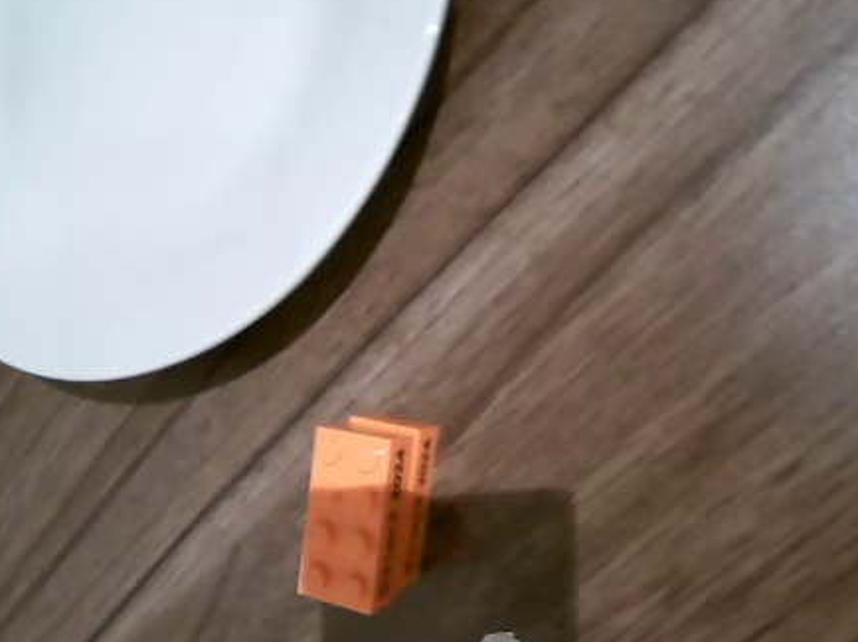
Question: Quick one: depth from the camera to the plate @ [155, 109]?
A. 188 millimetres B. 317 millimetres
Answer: A. 188 millimetres

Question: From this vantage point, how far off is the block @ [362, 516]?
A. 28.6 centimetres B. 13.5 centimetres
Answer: B. 13.5 centimetres

